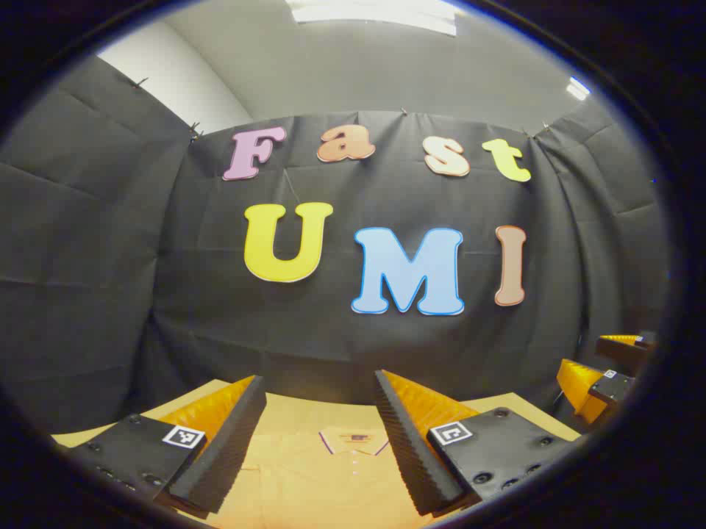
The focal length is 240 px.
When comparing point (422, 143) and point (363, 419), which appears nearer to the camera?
point (363, 419)

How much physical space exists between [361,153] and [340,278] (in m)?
0.531

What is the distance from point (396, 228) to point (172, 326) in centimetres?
98.9

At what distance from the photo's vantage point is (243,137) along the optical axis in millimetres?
861

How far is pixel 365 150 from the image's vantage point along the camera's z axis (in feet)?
2.625

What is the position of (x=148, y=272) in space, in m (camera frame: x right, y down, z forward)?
(-0.948, 0.035, 0.790)

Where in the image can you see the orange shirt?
(325, 477)

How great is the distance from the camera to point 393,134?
0.804 m

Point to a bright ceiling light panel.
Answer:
(373,13)

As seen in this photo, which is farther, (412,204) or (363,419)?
(412,204)

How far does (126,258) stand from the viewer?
0.660m

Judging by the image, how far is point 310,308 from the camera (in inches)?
28.49

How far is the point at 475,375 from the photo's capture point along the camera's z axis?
2.078ft

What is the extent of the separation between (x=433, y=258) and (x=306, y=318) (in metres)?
0.460

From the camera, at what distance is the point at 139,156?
2.027 feet

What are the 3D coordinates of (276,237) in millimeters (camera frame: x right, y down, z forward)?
(-257, -105, 763)

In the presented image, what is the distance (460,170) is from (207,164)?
1.089 m

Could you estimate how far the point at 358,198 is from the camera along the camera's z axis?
0.769 metres
